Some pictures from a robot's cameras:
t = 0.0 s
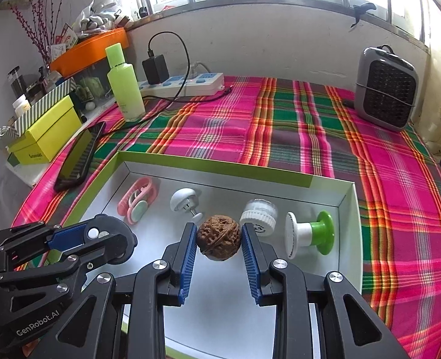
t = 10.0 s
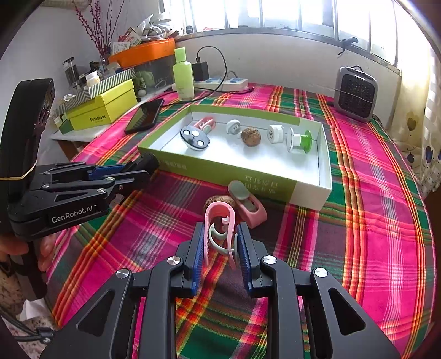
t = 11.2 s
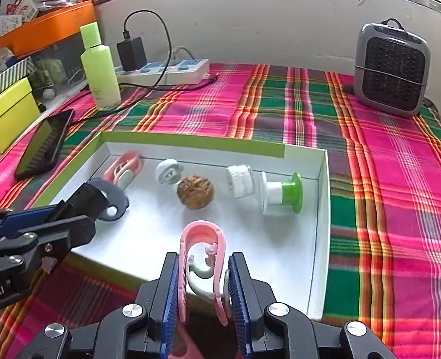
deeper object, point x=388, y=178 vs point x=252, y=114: point x=252, y=114
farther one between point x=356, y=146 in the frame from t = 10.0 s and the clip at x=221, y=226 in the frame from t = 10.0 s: point x=356, y=146 in the frame from t = 10.0 s
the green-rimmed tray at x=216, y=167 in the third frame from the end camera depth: 6 in
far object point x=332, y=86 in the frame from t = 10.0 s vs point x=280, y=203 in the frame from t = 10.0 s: point x=332, y=86 in the frame from t = 10.0 s
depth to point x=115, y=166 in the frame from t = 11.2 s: 10 in
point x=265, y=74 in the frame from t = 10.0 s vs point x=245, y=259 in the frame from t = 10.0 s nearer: point x=245, y=259 in the frame from t = 10.0 s
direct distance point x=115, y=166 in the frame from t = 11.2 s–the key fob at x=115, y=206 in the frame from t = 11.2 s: 2 in
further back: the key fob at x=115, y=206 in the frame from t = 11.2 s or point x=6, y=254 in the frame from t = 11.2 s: the key fob at x=115, y=206 in the frame from t = 11.2 s
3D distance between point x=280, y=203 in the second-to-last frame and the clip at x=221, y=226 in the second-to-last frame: 3 in
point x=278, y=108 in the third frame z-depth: 14 in
